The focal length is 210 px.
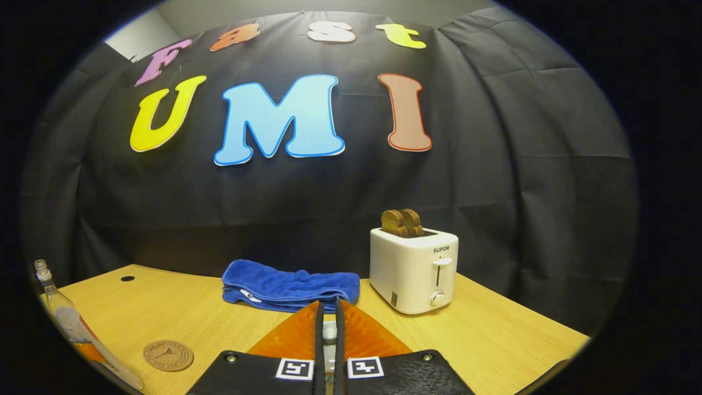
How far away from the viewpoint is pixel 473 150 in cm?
58.4

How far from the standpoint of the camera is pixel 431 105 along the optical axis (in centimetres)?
62.5

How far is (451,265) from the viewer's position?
1.075ft

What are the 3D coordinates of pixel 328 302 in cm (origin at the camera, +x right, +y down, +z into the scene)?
(-4.1, 24.2, 36.6)

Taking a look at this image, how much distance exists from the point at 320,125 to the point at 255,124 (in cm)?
18.5

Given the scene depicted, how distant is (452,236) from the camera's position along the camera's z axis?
1.141 feet

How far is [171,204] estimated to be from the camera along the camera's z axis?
17.04 inches

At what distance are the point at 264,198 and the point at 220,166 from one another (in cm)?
16.7

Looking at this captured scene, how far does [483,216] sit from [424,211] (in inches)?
7.86

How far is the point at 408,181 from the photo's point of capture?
587 millimetres

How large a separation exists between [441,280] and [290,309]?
0.301 meters

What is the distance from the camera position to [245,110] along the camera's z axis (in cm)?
49.6

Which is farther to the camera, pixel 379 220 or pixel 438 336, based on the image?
pixel 379 220

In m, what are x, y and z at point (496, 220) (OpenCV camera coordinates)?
(0.456, 0.068, 0.518)

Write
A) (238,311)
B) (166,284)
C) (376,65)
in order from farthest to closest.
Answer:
(376,65) → (166,284) → (238,311)

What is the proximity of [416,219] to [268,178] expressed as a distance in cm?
37.8

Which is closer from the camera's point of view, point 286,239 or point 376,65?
point 286,239

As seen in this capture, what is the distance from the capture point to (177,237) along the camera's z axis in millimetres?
436

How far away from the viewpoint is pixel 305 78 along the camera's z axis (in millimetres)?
539

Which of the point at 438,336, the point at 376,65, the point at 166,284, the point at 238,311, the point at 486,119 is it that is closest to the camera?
the point at 438,336

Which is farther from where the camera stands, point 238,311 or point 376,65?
point 376,65

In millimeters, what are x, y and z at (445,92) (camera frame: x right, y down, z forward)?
(372, -458, 634)

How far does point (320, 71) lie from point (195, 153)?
48.4cm
